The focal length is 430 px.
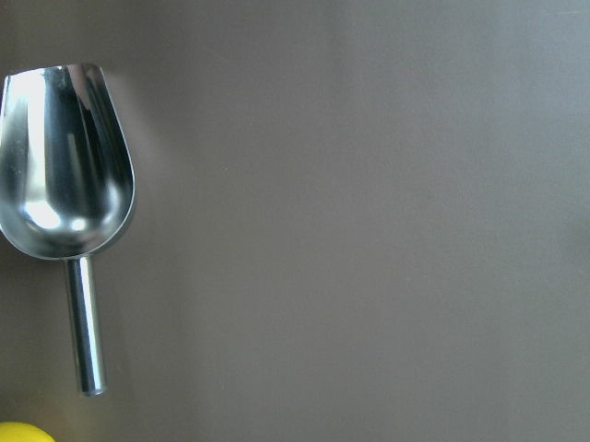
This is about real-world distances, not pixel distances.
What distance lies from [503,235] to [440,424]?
17.1 centimetres

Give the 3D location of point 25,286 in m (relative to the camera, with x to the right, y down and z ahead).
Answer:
(-0.213, 0.053, 0.335)

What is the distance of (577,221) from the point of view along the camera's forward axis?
0.356 metres

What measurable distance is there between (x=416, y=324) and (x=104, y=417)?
267 mm

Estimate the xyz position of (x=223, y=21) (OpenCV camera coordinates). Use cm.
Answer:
(-5.6, -15.2, 32.6)

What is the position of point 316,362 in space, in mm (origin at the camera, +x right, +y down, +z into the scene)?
(17, 119, 354)

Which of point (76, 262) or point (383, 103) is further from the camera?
point (383, 103)

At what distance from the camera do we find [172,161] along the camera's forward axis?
0.333 meters

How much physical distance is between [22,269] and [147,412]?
15.2 centimetres

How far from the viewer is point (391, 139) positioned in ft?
1.120

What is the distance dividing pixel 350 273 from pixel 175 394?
0.174 meters

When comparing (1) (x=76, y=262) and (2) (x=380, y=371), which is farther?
(2) (x=380, y=371)

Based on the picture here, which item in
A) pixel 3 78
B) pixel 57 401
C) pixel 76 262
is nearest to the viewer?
pixel 76 262

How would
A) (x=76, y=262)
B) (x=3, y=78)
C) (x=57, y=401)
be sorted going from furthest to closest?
1. (x=57, y=401)
2. (x=3, y=78)
3. (x=76, y=262)

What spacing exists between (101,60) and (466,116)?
0.947ft

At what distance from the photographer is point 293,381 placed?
0.354 m

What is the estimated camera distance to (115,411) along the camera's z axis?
0.347 metres

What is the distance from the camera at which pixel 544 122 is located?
1.139ft

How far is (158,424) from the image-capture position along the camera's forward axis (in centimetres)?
35.0

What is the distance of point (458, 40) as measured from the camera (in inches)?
13.30

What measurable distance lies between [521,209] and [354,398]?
210 mm

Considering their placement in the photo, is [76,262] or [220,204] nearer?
[76,262]

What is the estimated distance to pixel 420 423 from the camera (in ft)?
1.193
